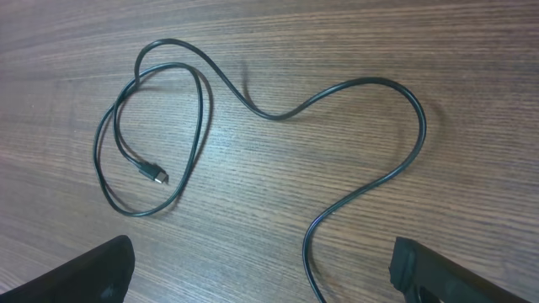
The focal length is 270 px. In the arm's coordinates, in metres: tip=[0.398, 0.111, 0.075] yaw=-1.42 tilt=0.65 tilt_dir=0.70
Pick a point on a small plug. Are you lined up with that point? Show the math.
Small plug: pixel (150, 169)
Spot straight below the gripper: (316, 219)
Error right in the image ≈ -0.139 m
Error up in the image ≈ 0.032 m
Image right, in the arm's axes = (cos(yaw), sin(yaw)) = (cos(-1.42), sin(-1.42)) = (0.150, -0.989)
Image up, in the arm's axes = (-sin(yaw), cos(yaw)) = (0.989, 0.150)
Move = error right * image right + error up * image up = -0.139 * (0.150, -0.989) + 0.032 * (0.989, 0.150) = (0.011, 0.142) m
Goal = tip + move = (0.398, 0.111) + (0.011, 0.142) = (0.409, 0.253) m
Distance to move = sqrt(0.011^2 + 0.142^2) = 0.142 m
Lined up (within 0.02 m)? 0.142 >= 0.02, so no
